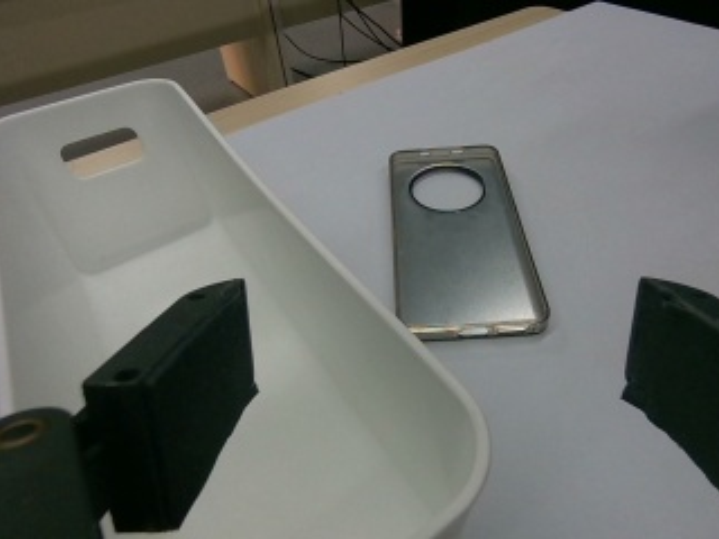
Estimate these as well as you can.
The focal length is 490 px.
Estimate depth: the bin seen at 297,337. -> 24.7 centimetres
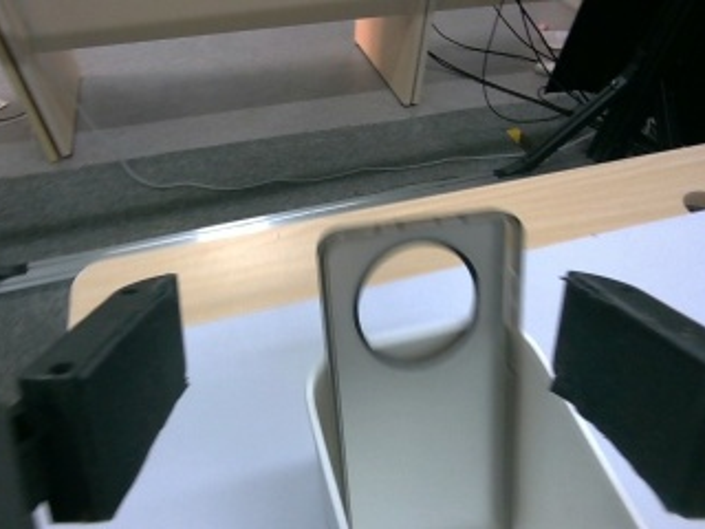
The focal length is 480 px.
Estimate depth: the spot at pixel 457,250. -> 18.8 centimetres
